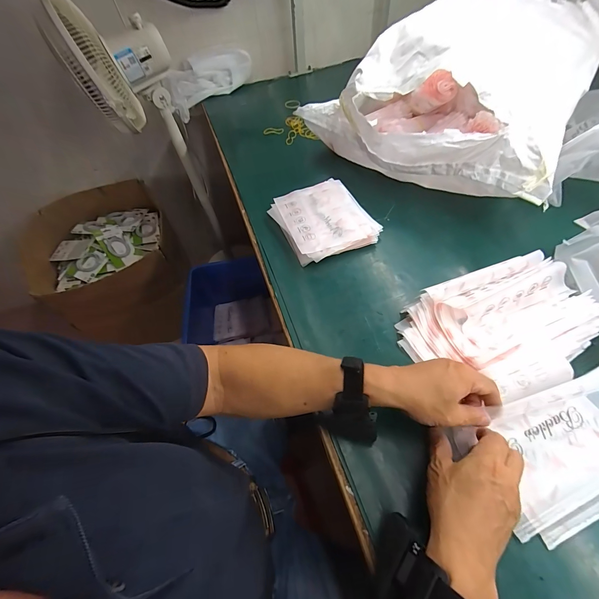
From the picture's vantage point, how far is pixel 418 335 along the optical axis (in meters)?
0.459

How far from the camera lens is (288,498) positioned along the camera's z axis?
0.537m

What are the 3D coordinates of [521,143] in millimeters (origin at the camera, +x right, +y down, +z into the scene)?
(354, -249, 481)

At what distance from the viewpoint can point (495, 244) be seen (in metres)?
0.614

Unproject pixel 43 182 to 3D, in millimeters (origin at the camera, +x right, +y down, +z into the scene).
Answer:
(-1026, -468, 1211)

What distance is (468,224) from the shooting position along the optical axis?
2.035 ft

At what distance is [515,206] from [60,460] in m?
0.792

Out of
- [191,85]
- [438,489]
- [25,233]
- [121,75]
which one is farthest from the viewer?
[25,233]

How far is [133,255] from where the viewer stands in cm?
119.1

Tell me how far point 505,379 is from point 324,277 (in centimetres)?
31.3

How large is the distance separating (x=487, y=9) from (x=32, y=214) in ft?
5.329

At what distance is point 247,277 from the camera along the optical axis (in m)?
1.311

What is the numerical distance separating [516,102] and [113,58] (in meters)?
0.902

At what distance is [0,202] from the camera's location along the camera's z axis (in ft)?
4.003

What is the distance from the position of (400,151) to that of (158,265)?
82.3 centimetres

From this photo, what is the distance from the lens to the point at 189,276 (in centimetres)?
107.3

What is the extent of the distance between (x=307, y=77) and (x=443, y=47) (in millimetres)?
746

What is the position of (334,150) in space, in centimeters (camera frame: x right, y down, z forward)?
(9.1, -38.8, 78.2)

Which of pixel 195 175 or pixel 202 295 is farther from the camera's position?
pixel 202 295

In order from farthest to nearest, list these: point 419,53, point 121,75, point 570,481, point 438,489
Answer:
point 121,75 → point 419,53 → point 570,481 → point 438,489

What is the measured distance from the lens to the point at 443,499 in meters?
0.287

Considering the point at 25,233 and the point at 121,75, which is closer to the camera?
the point at 121,75

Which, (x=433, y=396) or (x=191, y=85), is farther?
(x=191, y=85)
